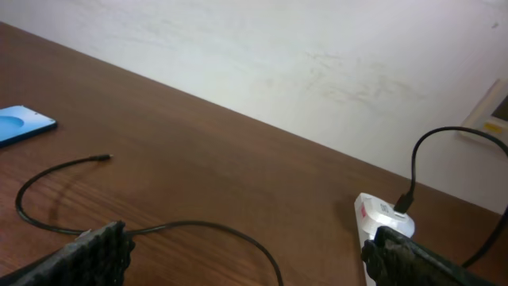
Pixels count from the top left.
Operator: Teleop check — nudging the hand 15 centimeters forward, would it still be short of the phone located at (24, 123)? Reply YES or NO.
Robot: YES
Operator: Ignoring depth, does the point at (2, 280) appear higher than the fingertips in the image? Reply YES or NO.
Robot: NO
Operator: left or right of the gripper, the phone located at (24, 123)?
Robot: left
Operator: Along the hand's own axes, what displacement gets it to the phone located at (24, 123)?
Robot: left by 32.1 centimeters, down by 5.4 centimeters and forward by 26.2 centimeters
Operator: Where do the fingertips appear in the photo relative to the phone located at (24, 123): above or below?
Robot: below
